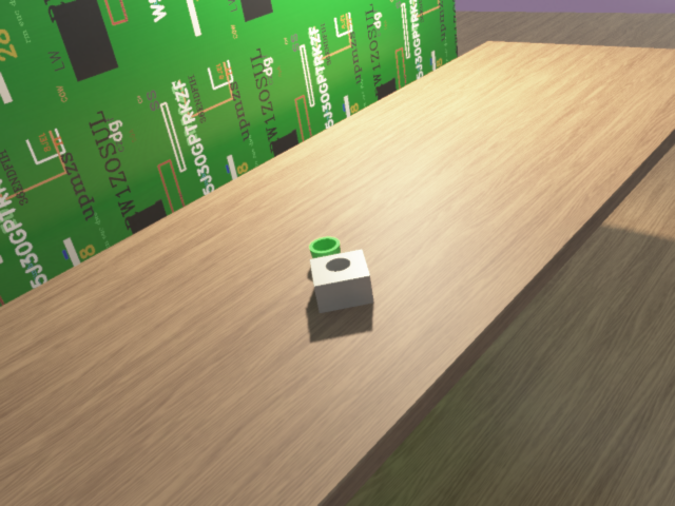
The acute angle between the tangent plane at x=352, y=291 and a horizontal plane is 90°.
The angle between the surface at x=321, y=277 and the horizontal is 0°.
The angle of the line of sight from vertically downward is 59°.
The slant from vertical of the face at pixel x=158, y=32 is 0°.
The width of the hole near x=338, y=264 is 3cm.
